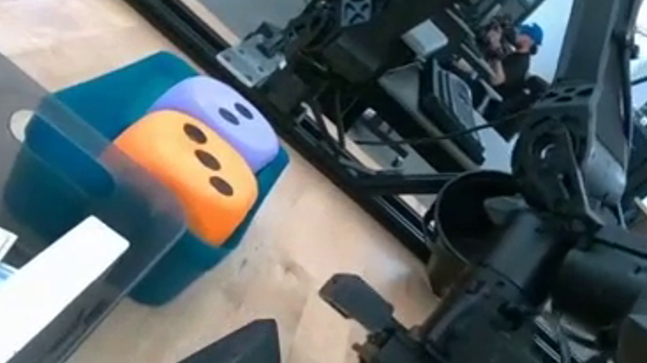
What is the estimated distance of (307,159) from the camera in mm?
679

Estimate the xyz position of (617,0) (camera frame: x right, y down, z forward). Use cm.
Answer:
(20.2, -12.5, 38.2)

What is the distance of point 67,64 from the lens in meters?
0.488

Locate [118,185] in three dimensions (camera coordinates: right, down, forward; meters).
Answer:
(-0.099, 0.003, 0.295)

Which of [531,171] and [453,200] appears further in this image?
[453,200]

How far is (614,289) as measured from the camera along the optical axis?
290mm

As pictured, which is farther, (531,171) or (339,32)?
(339,32)

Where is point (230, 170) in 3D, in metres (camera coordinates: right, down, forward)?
(-0.056, -0.006, 0.360)

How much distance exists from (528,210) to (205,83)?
0.243 m

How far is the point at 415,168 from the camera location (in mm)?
996

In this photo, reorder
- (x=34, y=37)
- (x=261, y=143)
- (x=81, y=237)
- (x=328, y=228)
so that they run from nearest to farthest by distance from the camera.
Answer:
(x=81, y=237), (x=261, y=143), (x=34, y=37), (x=328, y=228)

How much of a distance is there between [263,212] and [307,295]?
0.305ft

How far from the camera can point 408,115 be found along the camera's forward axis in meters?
0.998

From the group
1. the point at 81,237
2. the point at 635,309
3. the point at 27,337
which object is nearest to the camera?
the point at 27,337

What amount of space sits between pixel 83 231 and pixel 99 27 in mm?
395

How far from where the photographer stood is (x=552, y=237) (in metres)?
0.340

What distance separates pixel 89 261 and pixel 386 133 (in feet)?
2.722

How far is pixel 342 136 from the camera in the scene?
2.346 feet

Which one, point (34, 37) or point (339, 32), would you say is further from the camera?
point (339, 32)

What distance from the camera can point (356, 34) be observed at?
618 millimetres

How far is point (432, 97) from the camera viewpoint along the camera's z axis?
100.5cm

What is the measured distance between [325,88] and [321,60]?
0.039 m

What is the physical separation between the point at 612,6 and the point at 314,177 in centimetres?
37.1
